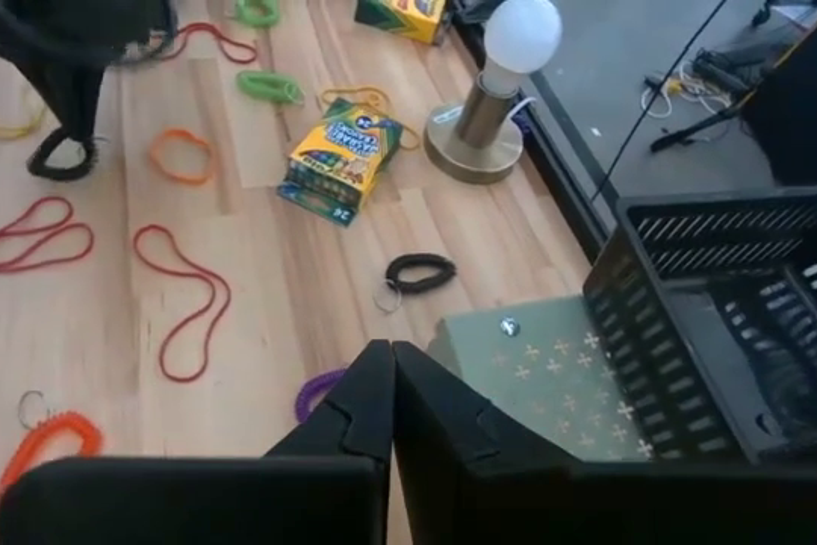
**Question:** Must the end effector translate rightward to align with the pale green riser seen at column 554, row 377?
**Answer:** yes

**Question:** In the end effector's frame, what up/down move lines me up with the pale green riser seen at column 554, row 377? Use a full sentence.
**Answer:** The gripper's vertical error to the pale green riser seen at column 554, row 377, expressed in its own frame, is 5.7 cm down.

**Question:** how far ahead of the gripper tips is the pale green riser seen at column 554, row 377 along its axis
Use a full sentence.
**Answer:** The along-axis distance from the fingertips to the pale green riser seen at column 554, row 377 works out to 8.3 cm.

